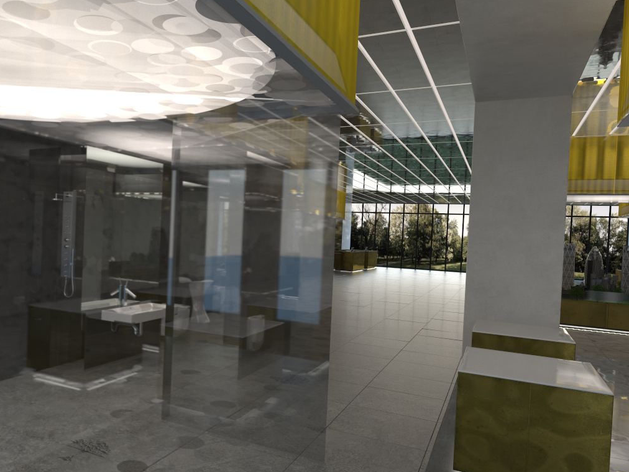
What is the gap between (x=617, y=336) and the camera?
17731 mm

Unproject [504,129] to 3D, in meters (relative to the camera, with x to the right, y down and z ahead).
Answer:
(3.64, -2.10, 11.77)

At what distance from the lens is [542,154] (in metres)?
11.6

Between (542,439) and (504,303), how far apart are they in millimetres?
6114

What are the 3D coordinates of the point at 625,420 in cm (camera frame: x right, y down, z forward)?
(439, 270, 901)

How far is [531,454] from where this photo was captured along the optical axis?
19.2 ft

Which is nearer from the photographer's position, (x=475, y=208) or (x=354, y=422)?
(x=354, y=422)

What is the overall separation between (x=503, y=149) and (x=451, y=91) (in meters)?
2.13

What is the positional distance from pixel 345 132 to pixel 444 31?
8.64m

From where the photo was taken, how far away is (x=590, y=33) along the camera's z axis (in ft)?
27.0

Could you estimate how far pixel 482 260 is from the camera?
11.8 metres

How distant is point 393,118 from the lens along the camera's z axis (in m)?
15.9

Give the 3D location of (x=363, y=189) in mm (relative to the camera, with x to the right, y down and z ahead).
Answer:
(3168, -3182, 38268)

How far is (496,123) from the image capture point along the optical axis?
11819 mm

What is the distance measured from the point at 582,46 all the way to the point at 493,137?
3157 millimetres

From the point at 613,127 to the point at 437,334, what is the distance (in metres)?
7.66

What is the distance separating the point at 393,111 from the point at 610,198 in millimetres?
9128

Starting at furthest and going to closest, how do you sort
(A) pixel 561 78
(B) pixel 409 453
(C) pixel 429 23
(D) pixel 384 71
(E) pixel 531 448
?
(D) pixel 384 71 → (A) pixel 561 78 → (C) pixel 429 23 → (B) pixel 409 453 → (E) pixel 531 448

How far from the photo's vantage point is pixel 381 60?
10.8 metres

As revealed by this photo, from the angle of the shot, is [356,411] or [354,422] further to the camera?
[356,411]

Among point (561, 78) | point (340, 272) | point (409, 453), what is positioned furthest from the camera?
point (340, 272)

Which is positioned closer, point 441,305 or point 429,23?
point 429,23

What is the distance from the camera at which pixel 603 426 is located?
18.7 feet
